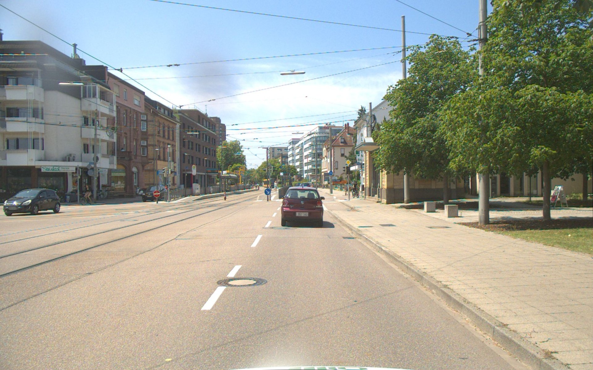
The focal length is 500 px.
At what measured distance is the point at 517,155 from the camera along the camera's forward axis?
15.9 meters

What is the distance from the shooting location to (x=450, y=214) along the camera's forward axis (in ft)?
70.8

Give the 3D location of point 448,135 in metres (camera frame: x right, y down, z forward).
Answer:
(5.18, -1.58, 17.56)

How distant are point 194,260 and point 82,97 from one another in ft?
157

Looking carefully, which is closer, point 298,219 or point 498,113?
point 498,113

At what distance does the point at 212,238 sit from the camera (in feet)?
48.5

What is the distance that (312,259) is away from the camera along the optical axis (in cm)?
1050

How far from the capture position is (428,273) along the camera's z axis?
8.15 metres

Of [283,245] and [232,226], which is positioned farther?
[232,226]

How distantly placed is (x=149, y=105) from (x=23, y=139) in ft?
107

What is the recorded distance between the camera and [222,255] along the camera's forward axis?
11082 millimetres

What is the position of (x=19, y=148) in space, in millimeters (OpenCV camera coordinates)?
(-26637, -3014, 47176)

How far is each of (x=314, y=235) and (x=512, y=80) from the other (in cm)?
816

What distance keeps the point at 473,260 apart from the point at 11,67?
48450mm

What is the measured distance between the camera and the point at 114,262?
34.3ft

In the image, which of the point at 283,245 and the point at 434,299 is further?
the point at 283,245

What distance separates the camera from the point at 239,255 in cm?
1114

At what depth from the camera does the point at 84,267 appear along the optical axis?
986cm

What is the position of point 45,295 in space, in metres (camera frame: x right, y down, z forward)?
(-3.70, 1.57, 7.21)

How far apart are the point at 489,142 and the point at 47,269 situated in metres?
12.5

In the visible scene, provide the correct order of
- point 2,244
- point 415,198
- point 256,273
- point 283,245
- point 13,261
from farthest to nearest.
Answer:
1. point 415,198
2. point 2,244
3. point 283,245
4. point 13,261
5. point 256,273

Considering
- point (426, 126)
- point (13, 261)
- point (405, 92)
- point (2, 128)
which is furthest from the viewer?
point (2, 128)

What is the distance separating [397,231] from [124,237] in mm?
8601
